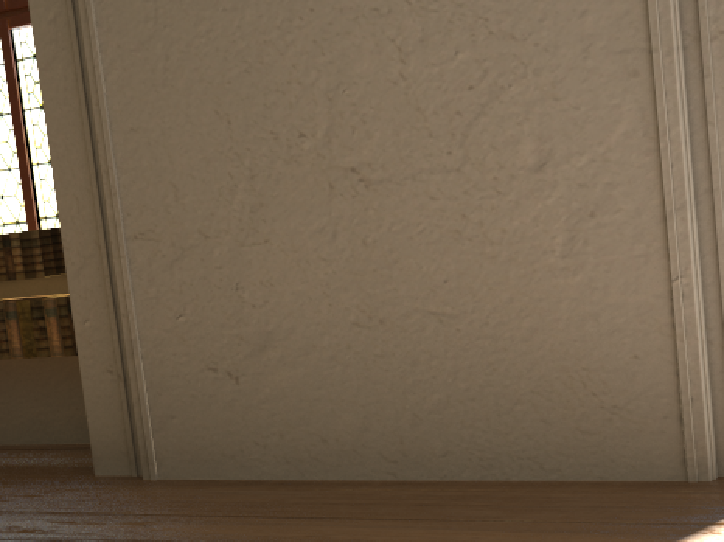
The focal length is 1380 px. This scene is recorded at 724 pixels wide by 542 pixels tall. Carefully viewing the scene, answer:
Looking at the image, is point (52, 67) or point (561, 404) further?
point (52, 67)

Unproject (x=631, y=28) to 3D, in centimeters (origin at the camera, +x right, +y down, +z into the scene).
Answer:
(117, -105, 605)

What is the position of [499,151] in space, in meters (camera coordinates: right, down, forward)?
(0.64, -0.55, 6.40)

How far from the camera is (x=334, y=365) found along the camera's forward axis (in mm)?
6955

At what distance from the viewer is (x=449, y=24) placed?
6.46 metres

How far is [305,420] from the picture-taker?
23.2 feet

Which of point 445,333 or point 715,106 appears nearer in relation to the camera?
point 715,106

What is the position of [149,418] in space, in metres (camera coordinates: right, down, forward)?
(-1.17, 0.81, 7.57)

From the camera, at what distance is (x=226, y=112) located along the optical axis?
711 cm

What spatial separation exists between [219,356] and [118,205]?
1.00 m

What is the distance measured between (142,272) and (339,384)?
52.1 inches

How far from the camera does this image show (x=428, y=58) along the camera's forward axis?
653 cm

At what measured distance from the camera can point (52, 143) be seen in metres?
7.80

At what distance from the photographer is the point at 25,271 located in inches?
329

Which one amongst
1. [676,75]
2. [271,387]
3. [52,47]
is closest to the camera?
[676,75]

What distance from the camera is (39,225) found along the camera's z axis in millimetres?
9091

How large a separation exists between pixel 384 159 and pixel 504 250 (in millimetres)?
754

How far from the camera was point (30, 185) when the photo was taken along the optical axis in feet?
29.5

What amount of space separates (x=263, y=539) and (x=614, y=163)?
2.27 metres

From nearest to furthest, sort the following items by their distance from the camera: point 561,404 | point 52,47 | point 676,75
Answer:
point 676,75 < point 561,404 < point 52,47

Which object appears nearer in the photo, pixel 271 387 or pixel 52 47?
pixel 271 387

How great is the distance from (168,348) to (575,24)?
9.22 feet

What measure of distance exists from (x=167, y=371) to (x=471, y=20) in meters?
2.54
